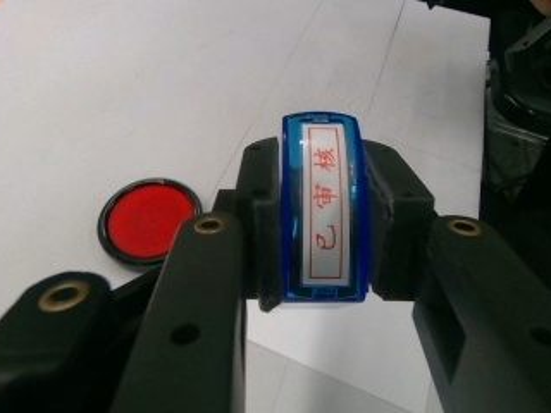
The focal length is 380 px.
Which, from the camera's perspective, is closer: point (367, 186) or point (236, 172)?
point (367, 186)

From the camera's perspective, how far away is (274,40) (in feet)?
1.280

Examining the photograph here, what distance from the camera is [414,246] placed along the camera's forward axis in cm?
8.5

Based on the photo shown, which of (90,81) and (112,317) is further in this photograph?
(90,81)

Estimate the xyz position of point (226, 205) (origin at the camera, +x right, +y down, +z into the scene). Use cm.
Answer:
(-1.2, 0.0, 9.6)

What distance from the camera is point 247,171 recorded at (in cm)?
9.8

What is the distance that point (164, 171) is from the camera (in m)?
0.291

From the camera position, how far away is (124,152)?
0.976 feet

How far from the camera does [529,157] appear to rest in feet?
3.714

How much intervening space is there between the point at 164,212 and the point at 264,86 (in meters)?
0.162

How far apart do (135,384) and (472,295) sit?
5.2 cm

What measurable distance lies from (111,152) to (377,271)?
26.4cm

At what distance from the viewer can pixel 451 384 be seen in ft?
0.224

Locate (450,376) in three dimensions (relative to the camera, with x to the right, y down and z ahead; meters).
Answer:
(0.033, 0.032, 0.070)

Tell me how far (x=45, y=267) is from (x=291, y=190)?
218mm

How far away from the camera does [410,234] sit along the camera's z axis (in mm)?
84

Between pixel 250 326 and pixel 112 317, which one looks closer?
pixel 112 317
